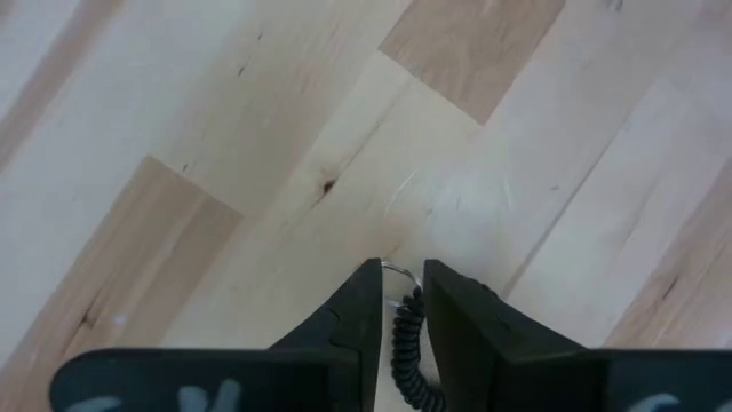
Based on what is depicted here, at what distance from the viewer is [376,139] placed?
0.13m

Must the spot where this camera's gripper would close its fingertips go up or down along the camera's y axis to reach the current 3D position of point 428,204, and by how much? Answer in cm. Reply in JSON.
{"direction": "up", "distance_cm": 2.0}

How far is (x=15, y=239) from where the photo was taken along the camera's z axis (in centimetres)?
11.9

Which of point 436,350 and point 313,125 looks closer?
point 436,350

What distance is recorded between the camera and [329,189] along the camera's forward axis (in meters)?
0.13

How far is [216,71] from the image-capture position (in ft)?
0.40

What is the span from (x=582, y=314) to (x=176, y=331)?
145mm

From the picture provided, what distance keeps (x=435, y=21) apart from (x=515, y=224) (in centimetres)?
7.7

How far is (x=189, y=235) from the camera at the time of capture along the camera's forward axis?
0.12m

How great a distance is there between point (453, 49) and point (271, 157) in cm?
7.3

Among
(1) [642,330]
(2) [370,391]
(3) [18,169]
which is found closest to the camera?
(2) [370,391]

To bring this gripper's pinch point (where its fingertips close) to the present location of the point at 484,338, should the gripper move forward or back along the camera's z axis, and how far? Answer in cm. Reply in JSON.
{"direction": "back", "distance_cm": 4.5}

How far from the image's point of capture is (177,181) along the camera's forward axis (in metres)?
0.12

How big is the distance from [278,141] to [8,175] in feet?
0.28

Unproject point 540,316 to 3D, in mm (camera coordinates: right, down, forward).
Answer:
(63, 40, 136)

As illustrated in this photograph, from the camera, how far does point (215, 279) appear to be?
125 mm

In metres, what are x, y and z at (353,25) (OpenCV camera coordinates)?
(-0.005, -0.062, 0.125)

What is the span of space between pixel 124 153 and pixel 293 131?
5.6 centimetres

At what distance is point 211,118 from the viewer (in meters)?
0.12

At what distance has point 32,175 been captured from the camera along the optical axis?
11.9cm

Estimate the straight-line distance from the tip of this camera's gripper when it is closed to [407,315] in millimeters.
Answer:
27

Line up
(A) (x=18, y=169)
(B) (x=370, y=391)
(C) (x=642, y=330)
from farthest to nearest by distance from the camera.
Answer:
1. (C) (x=642, y=330)
2. (A) (x=18, y=169)
3. (B) (x=370, y=391)

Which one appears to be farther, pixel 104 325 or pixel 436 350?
pixel 104 325

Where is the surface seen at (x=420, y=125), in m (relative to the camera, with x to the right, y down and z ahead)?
(0.018, -0.029, 0.129)

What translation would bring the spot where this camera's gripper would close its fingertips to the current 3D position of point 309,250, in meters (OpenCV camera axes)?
(-0.031, -0.004, 0.018)

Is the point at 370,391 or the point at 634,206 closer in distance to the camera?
the point at 370,391

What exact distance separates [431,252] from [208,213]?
0.08 m
